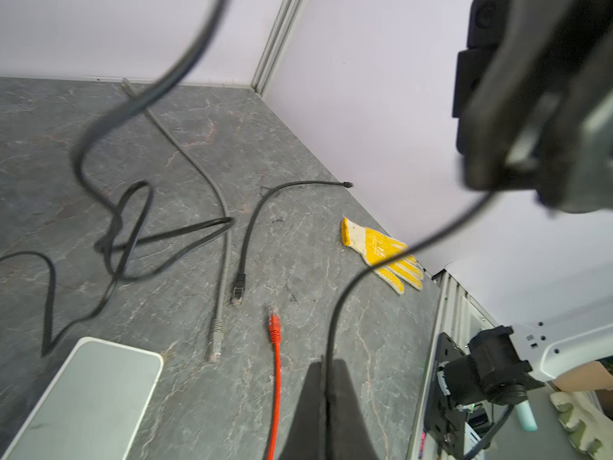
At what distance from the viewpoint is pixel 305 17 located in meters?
0.653

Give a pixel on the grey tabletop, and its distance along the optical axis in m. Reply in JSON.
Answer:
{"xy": [23, 160], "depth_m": 0.321}

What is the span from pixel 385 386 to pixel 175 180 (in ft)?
1.410

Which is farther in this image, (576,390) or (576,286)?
(576,390)

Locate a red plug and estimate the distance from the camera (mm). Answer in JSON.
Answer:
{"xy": [274, 321], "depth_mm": 342}

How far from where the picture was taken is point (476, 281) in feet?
2.224

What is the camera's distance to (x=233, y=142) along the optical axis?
1.788 ft

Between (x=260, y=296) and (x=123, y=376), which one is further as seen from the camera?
(x=260, y=296)

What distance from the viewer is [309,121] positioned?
2.439ft

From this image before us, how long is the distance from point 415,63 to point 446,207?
0.321 meters

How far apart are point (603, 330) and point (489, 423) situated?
0.253 metres

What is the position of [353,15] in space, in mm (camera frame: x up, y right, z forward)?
(462, 110, 596)

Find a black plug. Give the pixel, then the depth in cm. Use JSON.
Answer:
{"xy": [237, 285], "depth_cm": 35.3}

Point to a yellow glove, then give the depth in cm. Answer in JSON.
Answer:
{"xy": [384, 252], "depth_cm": 57.9}

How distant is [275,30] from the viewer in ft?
2.244

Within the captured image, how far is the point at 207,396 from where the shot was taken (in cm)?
27.4

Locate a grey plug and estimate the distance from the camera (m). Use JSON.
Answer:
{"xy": [217, 333], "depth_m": 0.304}

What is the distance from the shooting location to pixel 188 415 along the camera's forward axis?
25.8 cm

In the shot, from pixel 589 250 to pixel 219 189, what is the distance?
76.5 cm

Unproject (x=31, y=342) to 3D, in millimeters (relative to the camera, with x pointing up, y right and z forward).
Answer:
(-88, -231, 238)

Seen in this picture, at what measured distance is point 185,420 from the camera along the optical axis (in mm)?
255

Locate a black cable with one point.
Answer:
[331, 333]

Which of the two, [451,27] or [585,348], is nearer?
[585,348]
